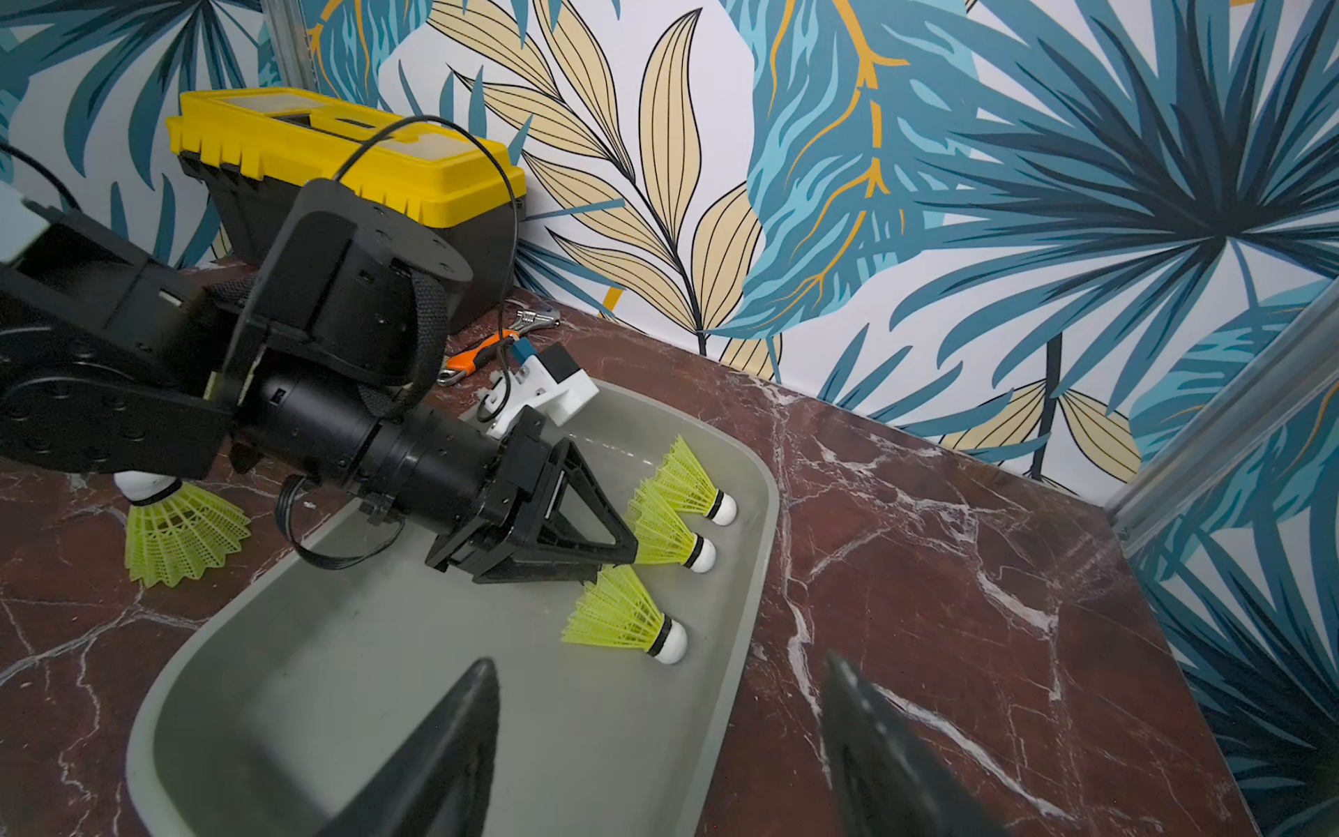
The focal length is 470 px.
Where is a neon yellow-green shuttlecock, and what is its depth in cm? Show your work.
Location: (685, 486)
Endpoints: (664, 458), (720, 524)
Size in the image = √((720 - 664)² + (524 - 458)²) = 87 px
Physical size ≈ 7.4 cm
Depth = focal length × physical size / size in the image = 470 × 7.4 / 87 = 40.0 cm
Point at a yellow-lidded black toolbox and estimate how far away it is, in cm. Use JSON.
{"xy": [262, 141], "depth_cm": 49.5}
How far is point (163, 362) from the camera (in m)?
0.173
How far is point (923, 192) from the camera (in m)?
0.491
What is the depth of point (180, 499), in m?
0.308
